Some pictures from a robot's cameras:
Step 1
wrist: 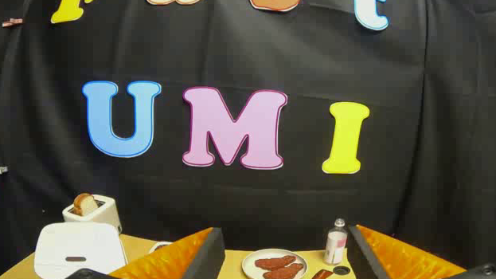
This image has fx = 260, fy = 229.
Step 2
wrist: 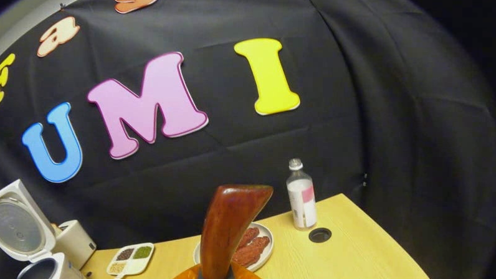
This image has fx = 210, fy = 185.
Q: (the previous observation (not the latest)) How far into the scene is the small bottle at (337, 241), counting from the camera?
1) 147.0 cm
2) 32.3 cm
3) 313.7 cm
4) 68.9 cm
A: 4)
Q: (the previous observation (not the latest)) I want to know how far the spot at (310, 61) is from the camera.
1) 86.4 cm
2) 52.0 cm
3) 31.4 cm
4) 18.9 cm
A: 1)
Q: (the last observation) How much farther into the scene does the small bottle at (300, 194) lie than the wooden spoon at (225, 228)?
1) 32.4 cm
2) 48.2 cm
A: 1)
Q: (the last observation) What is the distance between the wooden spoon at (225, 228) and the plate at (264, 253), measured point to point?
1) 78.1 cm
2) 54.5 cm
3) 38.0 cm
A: 3)
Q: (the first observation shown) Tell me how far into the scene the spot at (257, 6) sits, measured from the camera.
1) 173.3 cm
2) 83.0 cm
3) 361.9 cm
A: 2)
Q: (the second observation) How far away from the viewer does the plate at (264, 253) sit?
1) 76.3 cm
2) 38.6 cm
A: 2)
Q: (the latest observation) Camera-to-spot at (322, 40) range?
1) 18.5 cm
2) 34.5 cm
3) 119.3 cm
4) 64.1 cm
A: 4)
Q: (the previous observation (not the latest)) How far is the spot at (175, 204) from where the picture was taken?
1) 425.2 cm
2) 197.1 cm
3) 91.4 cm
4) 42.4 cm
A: 3)
